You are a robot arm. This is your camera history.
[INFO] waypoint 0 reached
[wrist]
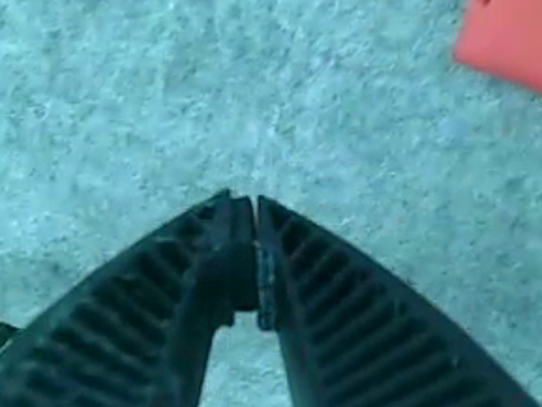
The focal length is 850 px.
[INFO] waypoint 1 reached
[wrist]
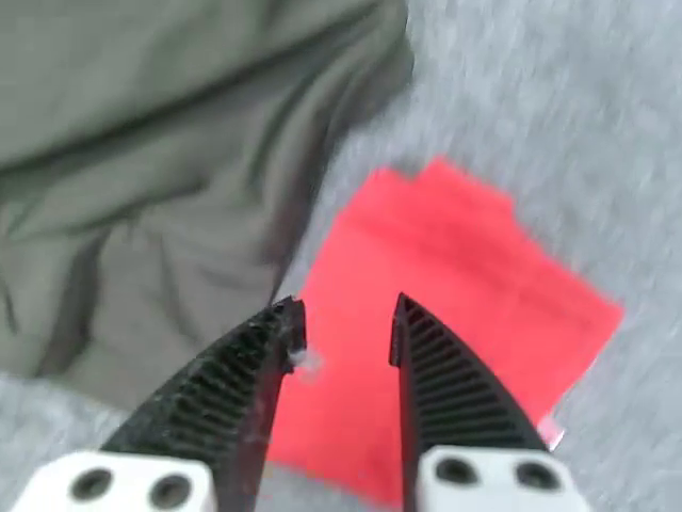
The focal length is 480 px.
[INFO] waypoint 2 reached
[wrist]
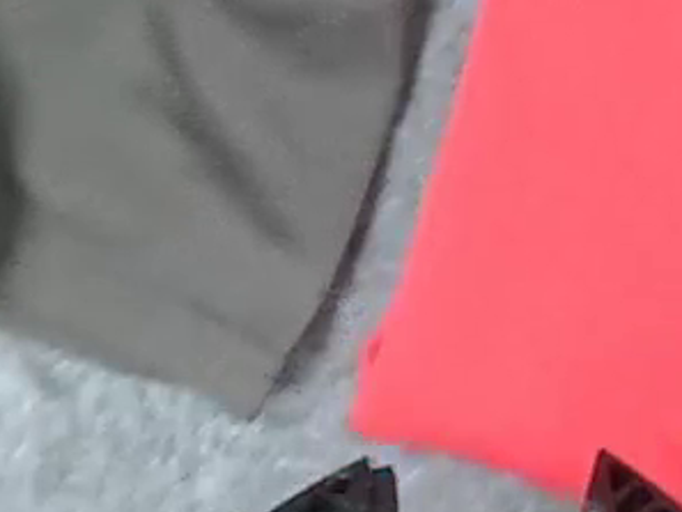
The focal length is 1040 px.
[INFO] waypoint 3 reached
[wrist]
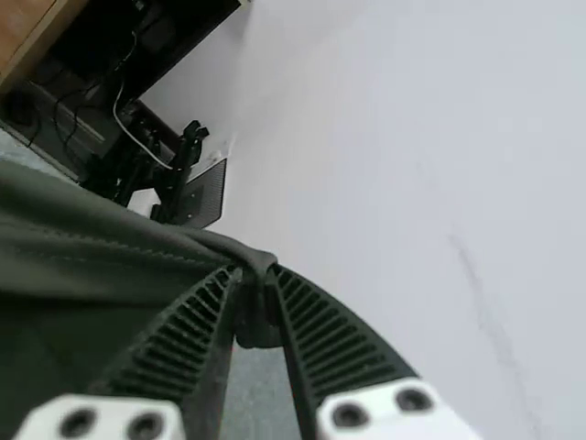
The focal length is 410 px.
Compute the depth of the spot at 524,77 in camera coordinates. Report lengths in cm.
53cm.
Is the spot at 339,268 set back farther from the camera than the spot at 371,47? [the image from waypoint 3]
No.
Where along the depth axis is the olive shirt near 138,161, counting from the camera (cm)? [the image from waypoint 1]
22cm or so.
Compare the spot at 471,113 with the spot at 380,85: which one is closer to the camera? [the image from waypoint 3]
The spot at 471,113 is closer to the camera.
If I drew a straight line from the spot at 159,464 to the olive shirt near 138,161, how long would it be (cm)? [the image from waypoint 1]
About 17cm, straight-line.
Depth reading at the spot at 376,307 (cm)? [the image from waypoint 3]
Estimated at 54cm.
